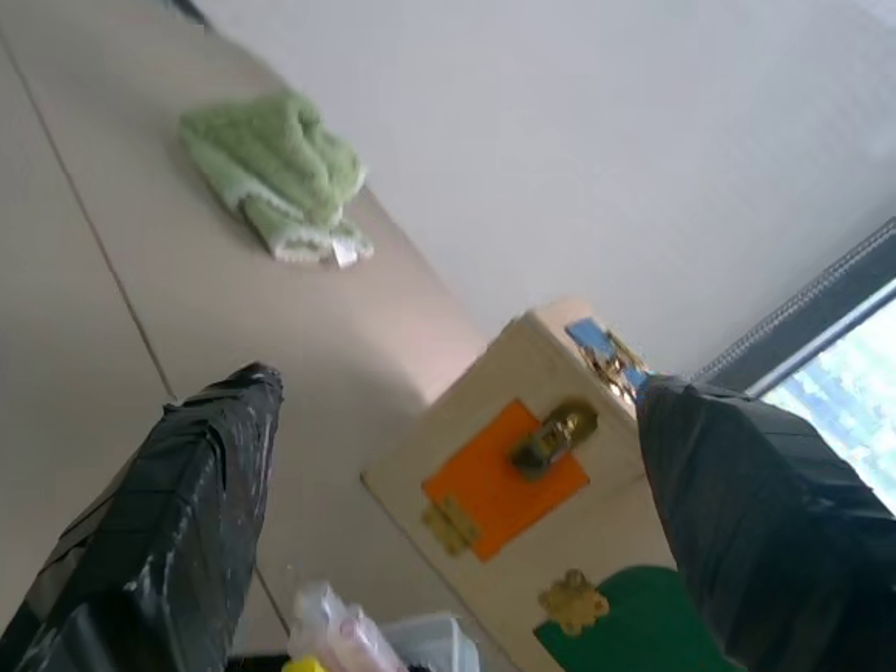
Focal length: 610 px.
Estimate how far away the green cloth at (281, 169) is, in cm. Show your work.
Real size ≈ 14.8 cm
Edges: (223, 104), (360, 257)
Size in pixels = sqrt((360 - 223)^2 + (257 - 104)^2) = 205 px
Depth = focal length * real size / size in pixels = 610 * 14.8 / 205 = 44.0 cm
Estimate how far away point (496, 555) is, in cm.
30.0
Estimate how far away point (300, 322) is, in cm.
40.7
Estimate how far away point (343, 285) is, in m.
0.49
